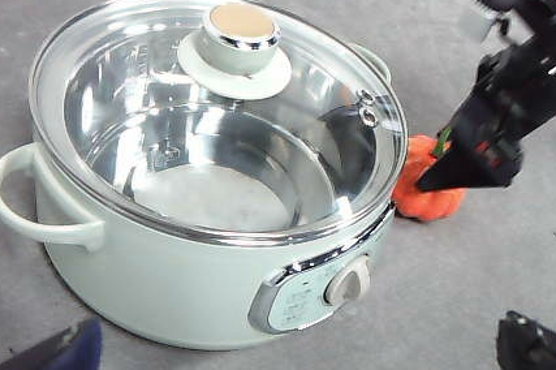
What depth direction, closer to the camera or farther from it, takes the orange pumpkin to the pot side handle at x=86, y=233?
(A) closer (B) farther
A
In the image, to move the pot side handle to the lid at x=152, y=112, is the direction down or up?
(A) up (B) down
A
Left or right: which way does the pot side handle travel to reach the orange pumpkin in this shot?
(A) left (B) right
B
Looking through the camera, how would the orange pumpkin at x=425, y=206 have to move, left/right, up/down and forward/back, to end up at the lid at x=152, y=112?
(A) right: 0.225 m, then down: 0.072 m, then back: 0.060 m (B) left: 0.225 m, then up: 0.072 m, then back: 0.060 m (C) left: 0.225 m, then down: 0.072 m, then back: 0.060 m (D) right: 0.225 m, then up: 0.072 m, then back: 0.060 m
B
